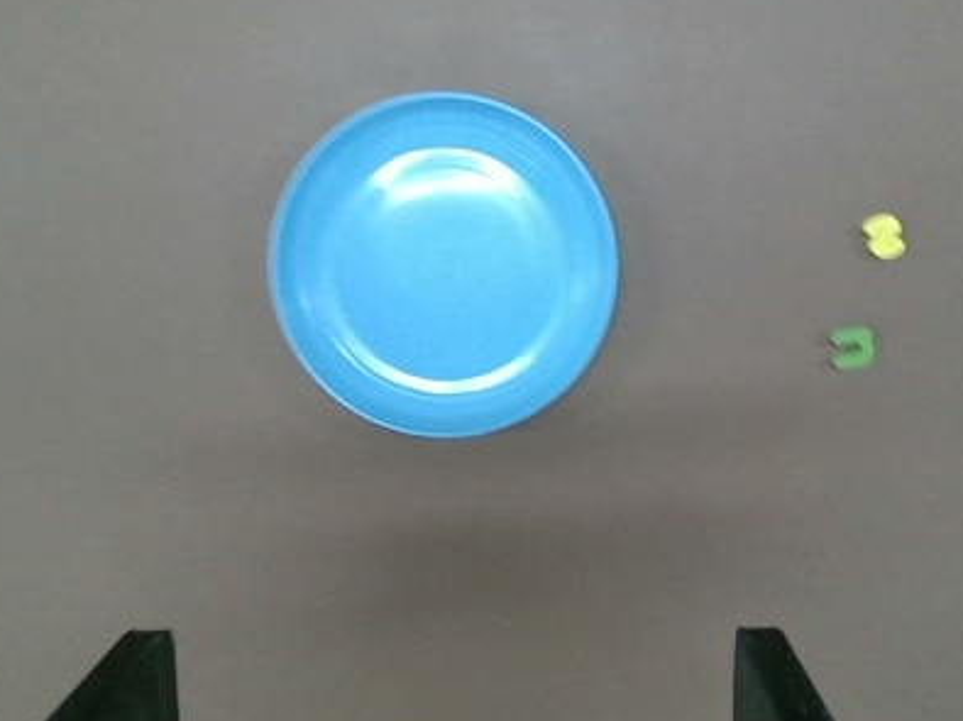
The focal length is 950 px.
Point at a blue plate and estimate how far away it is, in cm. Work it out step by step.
Pixel: (443, 267)
Edges: (270, 265), (617, 265)
Size in the image = 617 - 270 = 347 px
Actual size ≈ 19.9 cm
Distance = focal length · actual size / size in the image = 950 · 19.9 / 347 = 54.5 cm
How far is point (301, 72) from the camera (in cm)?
55.8
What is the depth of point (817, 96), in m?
0.557
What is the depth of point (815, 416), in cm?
57.2
